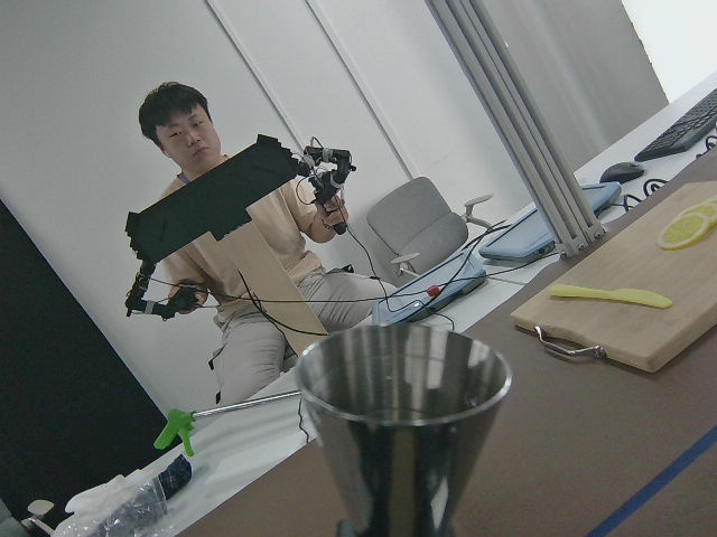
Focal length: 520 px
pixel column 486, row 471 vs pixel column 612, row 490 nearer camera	pixel column 612, row 490
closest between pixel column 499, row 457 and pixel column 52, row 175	pixel column 499, row 457
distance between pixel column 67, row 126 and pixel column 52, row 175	8.6 inches
